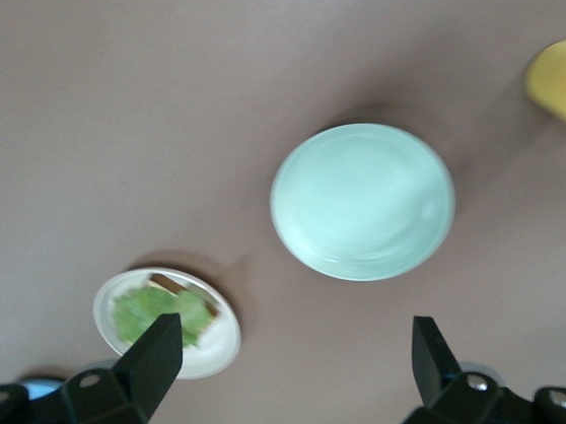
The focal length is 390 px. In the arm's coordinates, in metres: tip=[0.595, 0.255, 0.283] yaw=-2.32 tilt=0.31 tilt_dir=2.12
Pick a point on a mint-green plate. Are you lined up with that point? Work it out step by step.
Mint-green plate: pixel (363, 201)
Where the gripper would land: (335, 136)
Gap right in the picture ~ 0.032 m
Gap up in the picture ~ -0.083 m
Picture right, in the arm's axes = (cos(yaw), sin(yaw)) = (cos(-2.32), sin(-2.32)) = (-0.681, -0.732)
Picture up, in the arm's axes = (-sin(yaw), cos(yaw)) = (0.732, -0.681)
Move = gap right * picture right + gap up * picture up = 0.032 * (-0.681, -0.732) + (-0.083) * (0.732, -0.681) = (-0.083, 0.033) m
Goal = tip + move = (0.595, 0.255) + (-0.083, 0.033) = (0.512, 0.288) m
Length of the move = sqrt((-0.083)**2 + 0.033**2) = 0.089 m
Lined up (within 0.02 m)? 0.089 >= 0.02, so no
